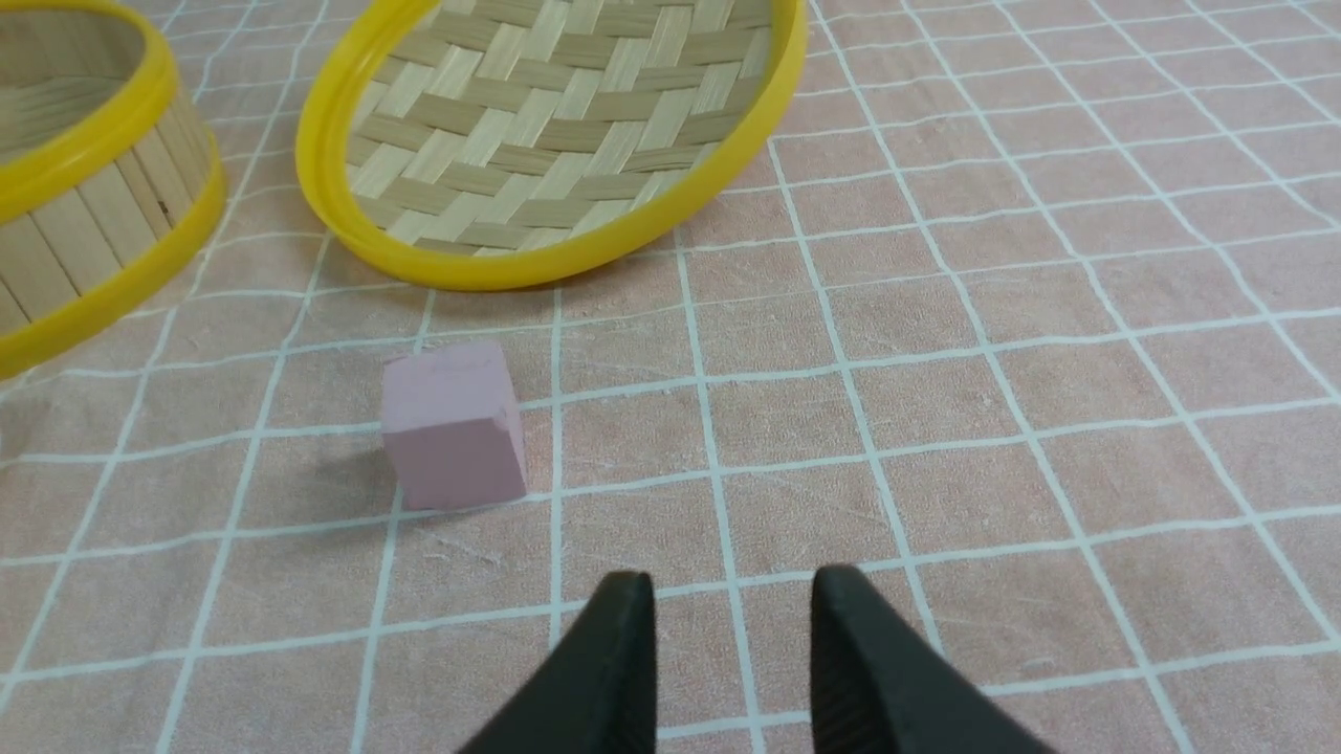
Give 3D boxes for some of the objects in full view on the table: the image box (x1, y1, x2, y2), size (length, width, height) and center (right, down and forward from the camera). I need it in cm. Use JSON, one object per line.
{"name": "pink cube", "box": [381, 340, 526, 510], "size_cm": [3.7, 3.3, 3.5], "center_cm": [-6.2, 1.7, 28.4]}

